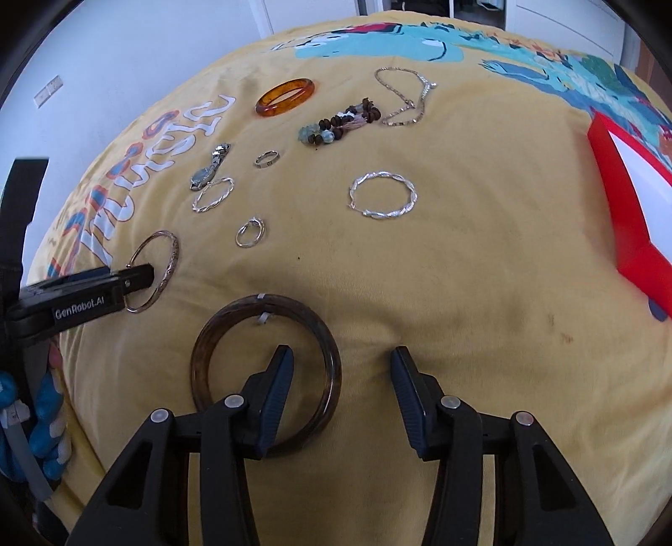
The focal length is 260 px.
Which is farther from the spot the photo was taken from, the spot at (119, 263) or the spot at (331, 363)? The spot at (119, 263)
Looking at this photo, would you say the spot at (545, 241) is nearer to the camera than the spot at (153, 208)? Yes or no? Yes
How far does the spot at (244, 258) lie from the point of view of this shot, in cm? Write numbers in words. Fourteen centimetres
From where this photo was taken, how far away is the spot at (351, 281), in cm? Write numbers in words. Twelve centimetres
Camera distance of the spot at (313, 95), in cm? Write numbers in words. Twenty-three centimetres
